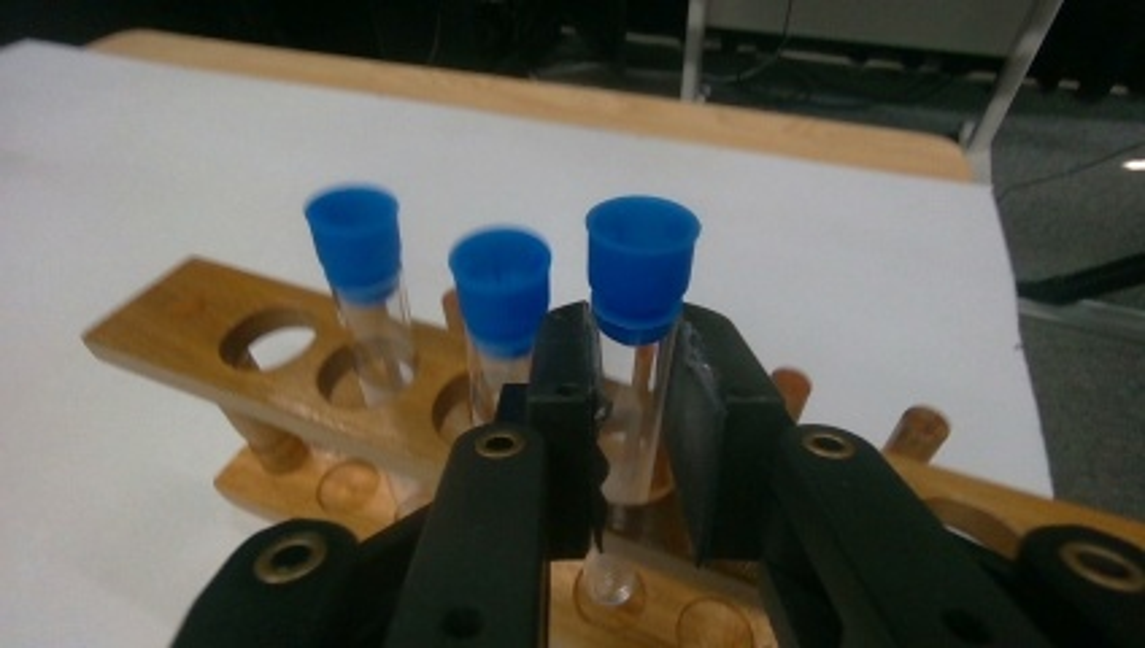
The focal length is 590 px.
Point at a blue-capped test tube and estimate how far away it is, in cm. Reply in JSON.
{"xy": [503, 257], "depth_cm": 9.2}
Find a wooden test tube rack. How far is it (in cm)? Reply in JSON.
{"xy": [179, 333], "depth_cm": 14.2}
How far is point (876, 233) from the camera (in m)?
0.296
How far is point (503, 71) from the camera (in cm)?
179.5
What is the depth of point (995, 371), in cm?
23.2
